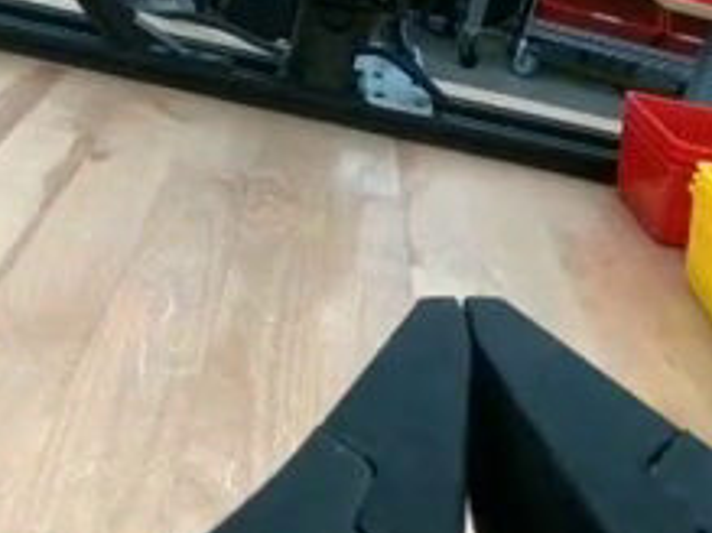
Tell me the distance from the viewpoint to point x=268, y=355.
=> 0.448 meters
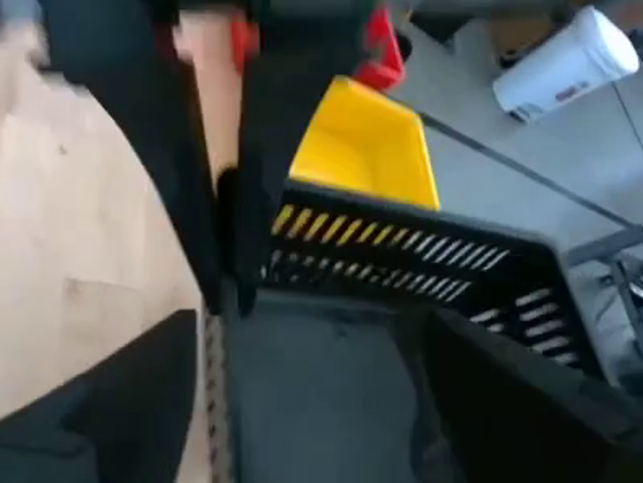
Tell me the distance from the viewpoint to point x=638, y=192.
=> 4.114 meters
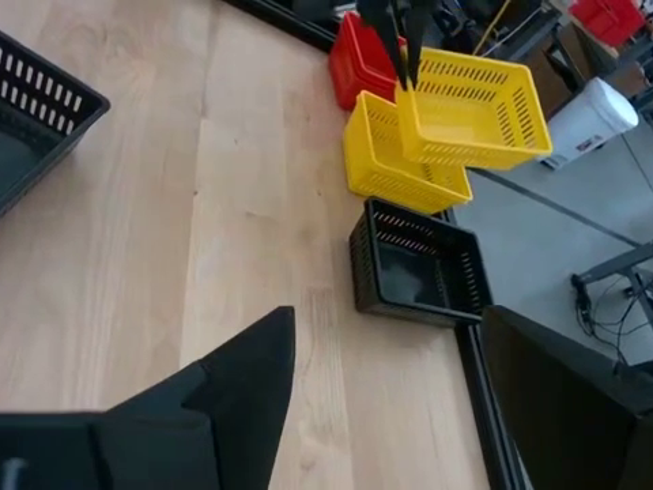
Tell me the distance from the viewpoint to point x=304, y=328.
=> 0.383 meters
